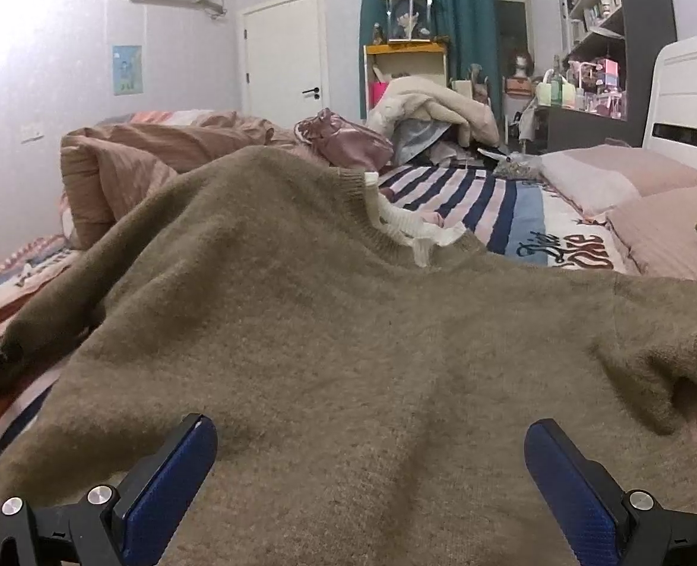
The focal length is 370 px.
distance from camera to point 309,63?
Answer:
114.4 in.
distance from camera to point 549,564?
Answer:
4.6 in.
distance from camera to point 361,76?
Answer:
108.8 in.
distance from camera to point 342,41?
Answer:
107.0 in.
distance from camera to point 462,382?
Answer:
9.7 in.
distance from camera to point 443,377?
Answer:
9.1 in.
